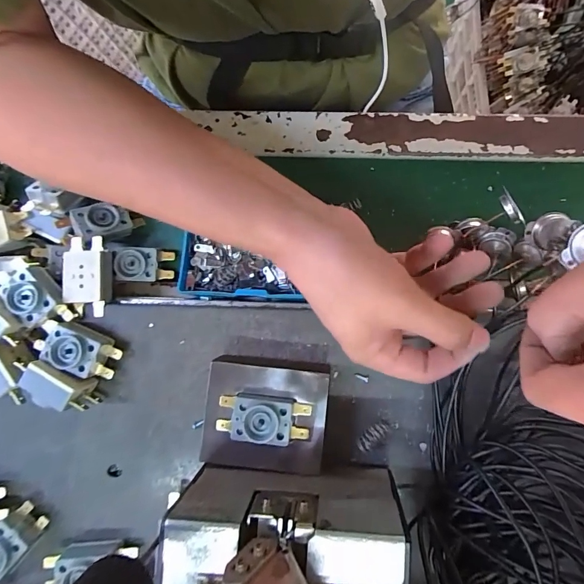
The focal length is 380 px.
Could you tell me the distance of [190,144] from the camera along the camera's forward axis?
21.8cm

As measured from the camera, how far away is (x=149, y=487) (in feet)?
0.988

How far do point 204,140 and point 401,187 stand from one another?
0.167m

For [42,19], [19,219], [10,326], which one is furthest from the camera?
[19,219]

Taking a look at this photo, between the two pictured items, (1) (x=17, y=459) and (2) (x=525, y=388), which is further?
(1) (x=17, y=459)

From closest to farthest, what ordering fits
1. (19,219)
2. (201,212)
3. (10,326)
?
(201,212)
(10,326)
(19,219)

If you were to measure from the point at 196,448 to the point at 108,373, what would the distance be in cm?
8.3

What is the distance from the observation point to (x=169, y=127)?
0.738ft

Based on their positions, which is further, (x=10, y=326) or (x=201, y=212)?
(x=10, y=326)

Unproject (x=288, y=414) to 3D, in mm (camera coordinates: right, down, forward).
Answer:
(-1, 77, 256)

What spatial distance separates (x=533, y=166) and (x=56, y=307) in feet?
1.279

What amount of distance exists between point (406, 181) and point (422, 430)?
0.635ft

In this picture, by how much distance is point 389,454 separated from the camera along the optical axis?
0.916 ft

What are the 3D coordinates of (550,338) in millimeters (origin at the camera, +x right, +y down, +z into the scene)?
(117, 21, 165)

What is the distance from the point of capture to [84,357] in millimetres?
287

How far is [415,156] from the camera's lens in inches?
12.00

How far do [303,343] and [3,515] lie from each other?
24.1cm

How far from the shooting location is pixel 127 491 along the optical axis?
0.995 ft

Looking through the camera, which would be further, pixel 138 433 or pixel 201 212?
pixel 138 433

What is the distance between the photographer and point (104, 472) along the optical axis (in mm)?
306

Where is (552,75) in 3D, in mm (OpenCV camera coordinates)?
(411, -342, 537)

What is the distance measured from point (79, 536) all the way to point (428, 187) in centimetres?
36.7

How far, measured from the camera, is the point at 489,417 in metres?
0.254
